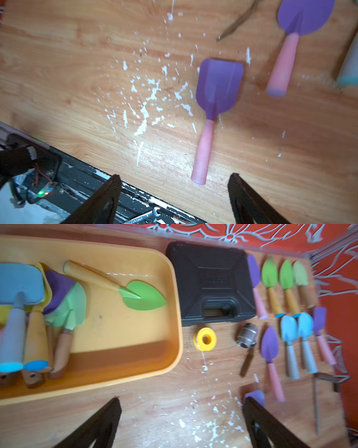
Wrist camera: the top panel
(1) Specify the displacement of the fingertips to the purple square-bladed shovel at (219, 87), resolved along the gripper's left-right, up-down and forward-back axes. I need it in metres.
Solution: 0.079 metres right, 0.018 metres up and 0.163 metres forward
